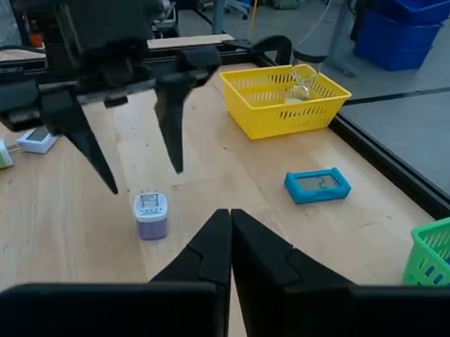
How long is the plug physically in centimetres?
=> It's about 4.4 cm long.
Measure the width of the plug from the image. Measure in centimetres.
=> Somewhere near 2.8 cm.
